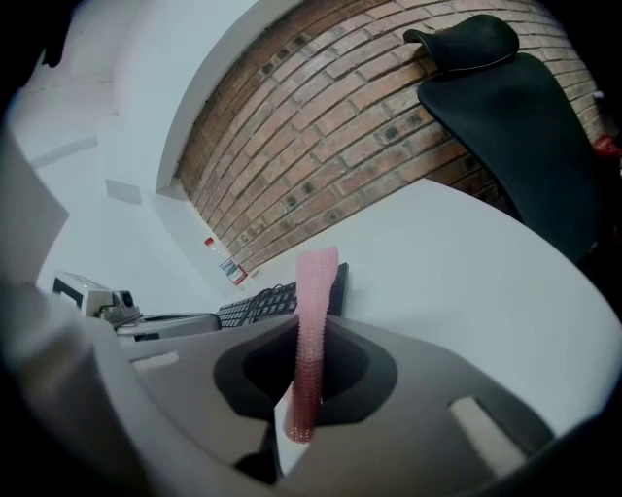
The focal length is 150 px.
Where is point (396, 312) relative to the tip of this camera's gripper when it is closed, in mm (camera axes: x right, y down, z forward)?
(85, 9, 11)

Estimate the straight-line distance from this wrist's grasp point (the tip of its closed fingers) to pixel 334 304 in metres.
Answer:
0.047

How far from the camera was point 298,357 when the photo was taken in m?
0.080

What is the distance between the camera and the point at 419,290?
0.117m

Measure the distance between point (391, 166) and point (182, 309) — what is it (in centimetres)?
97.6

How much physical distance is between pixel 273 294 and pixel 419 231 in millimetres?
253

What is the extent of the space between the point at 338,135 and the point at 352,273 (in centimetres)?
38.0

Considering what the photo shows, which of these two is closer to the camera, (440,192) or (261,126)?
(440,192)

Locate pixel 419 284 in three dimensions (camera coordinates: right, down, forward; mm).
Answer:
(105, 39, 122)

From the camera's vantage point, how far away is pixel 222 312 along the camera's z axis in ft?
1.180

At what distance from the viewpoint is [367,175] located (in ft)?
1.262

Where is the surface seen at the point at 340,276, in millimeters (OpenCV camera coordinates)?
(35, 38, 174)

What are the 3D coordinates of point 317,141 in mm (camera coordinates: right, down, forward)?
(17, -305, 378)

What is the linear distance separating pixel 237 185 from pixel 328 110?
429 millimetres

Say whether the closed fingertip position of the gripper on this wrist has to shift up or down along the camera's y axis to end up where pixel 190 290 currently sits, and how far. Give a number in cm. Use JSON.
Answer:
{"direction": "down", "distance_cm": 16.6}

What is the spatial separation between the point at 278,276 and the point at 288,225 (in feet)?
0.716

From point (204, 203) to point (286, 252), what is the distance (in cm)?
51.7

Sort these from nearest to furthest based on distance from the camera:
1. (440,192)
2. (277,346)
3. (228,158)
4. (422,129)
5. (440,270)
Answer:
1. (277,346)
2. (440,270)
3. (440,192)
4. (422,129)
5. (228,158)

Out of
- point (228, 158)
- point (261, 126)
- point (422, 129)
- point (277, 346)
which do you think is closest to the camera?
point (277, 346)

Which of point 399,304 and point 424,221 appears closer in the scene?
point 399,304

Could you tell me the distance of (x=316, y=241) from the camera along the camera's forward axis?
46.4 centimetres

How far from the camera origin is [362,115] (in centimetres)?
30.8

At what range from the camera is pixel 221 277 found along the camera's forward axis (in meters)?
0.698

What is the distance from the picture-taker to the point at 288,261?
46.6cm

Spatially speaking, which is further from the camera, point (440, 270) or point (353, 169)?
point (353, 169)

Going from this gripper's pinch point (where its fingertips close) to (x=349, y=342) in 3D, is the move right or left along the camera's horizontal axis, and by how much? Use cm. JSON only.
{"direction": "right", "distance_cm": 2.5}

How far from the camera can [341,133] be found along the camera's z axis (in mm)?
349
